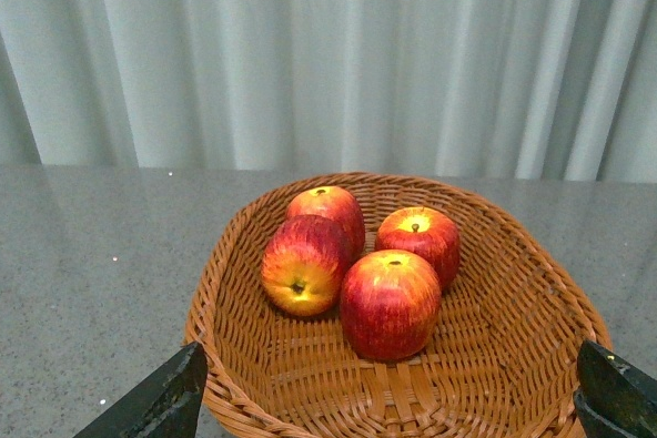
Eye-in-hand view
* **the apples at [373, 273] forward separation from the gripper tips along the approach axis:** 16.1 centimetres.
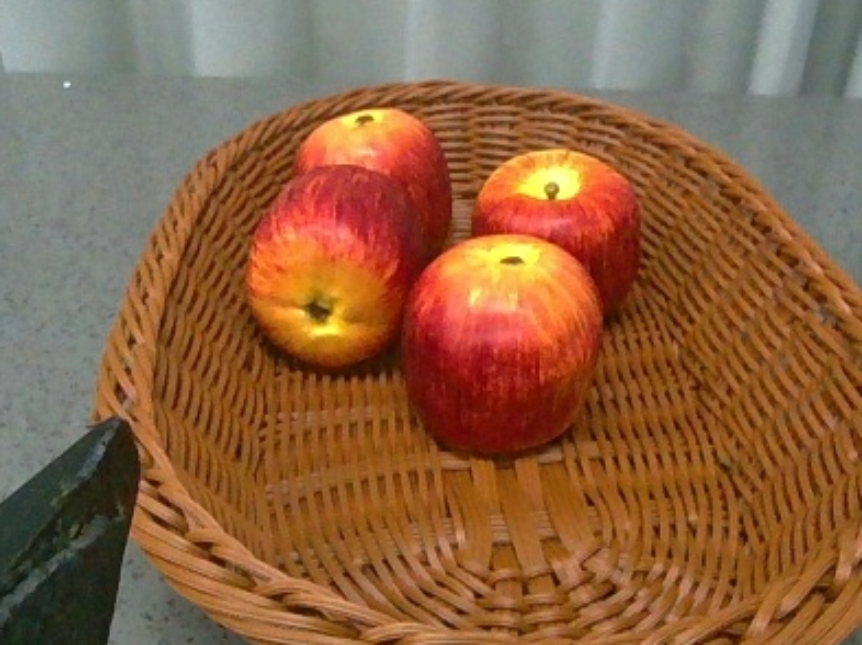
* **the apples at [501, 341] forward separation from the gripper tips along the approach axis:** 14.3 centimetres.
